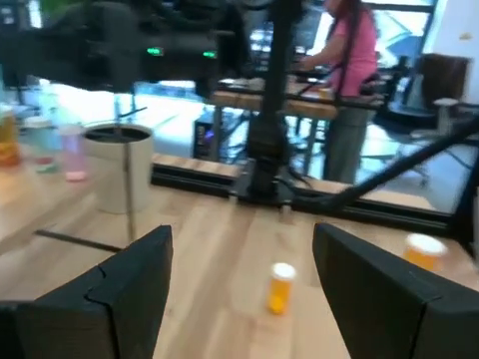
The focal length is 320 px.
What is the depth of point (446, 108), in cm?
283.9
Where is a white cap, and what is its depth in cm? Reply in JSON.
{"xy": [421, 242], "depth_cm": 44.5}
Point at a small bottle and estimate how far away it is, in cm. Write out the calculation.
Position in the image: (71, 131)
Edges: (70, 124), (76, 180)
Size in pixels = √((76 - 70)² + (180 - 124)²) = 56 px
Real size ≈ 6.2 cm
Depth = focal length × real size / size in pixels = 320 × 6.2 / 56 = 35.4 cm
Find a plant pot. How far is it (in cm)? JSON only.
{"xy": [104, 146], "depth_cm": 51.3}
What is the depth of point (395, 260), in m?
0.076
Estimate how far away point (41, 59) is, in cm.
23.8
